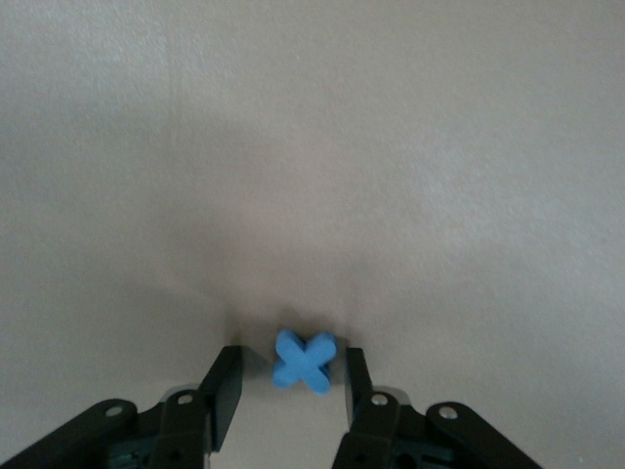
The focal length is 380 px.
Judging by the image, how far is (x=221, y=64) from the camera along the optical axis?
0.14 meters

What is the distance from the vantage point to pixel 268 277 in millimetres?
151

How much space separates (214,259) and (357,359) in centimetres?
6.8

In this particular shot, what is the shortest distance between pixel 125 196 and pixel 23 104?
47 millimetres

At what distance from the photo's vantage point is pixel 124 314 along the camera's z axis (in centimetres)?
15.0

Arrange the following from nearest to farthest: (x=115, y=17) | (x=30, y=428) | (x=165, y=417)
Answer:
(x=165, y=417) → (x=115, y=17) → (x=30, y=428)

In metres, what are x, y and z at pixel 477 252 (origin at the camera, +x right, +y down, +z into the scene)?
(0.066, 0.006, 0.154)

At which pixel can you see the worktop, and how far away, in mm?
(313, 147), 143 mm

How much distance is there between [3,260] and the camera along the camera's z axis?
144 millimetres

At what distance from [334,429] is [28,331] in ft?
0.43

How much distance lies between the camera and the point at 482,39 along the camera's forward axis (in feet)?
0.46

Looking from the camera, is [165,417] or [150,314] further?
[150,314]

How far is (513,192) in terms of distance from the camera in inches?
5.91

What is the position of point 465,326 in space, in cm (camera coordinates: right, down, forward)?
(6.3, 3.7, 15.9)

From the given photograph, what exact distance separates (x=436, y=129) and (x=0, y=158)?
0.16 metres

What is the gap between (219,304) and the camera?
0.497ft

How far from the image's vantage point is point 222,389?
0.13m
